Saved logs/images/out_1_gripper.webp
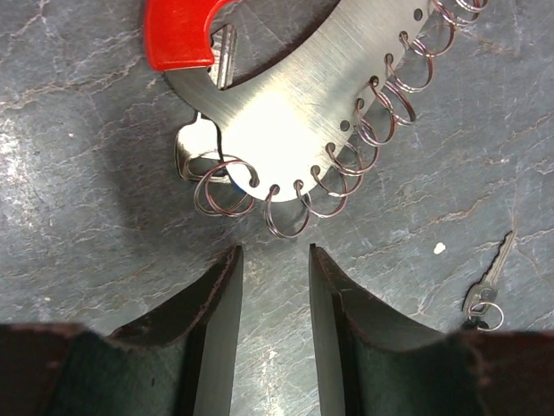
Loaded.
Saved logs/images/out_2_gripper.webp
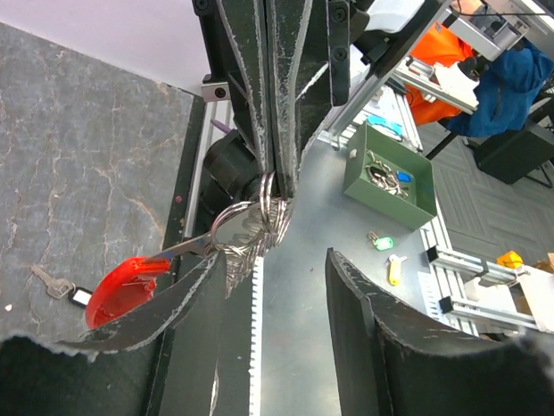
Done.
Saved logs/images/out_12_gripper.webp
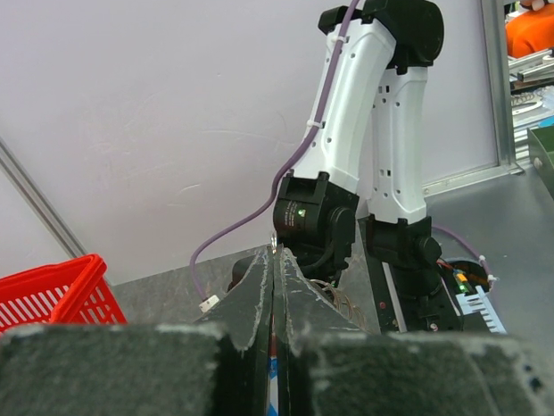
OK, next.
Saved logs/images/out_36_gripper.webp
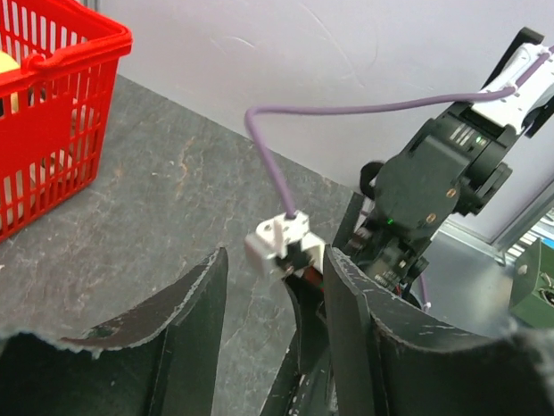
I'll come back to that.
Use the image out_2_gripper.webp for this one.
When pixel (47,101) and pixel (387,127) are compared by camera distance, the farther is pixel (387,127).
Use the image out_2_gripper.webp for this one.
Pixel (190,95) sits 0.757 m from the camera.
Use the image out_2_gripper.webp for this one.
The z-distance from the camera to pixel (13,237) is 0.468 m.
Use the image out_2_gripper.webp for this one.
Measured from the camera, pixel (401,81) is 1.237 m away.
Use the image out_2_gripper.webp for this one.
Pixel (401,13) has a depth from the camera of 0.443 m.
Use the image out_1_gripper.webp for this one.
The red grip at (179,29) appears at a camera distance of 0.116 m.
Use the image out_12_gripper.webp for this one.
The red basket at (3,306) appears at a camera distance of 0.619 m.
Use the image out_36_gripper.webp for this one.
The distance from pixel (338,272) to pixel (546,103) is 0.488 m.
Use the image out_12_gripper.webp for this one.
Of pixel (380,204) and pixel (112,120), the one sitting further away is pixel (112,120).
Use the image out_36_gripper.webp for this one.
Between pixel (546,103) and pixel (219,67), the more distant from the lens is pixel (219,67).
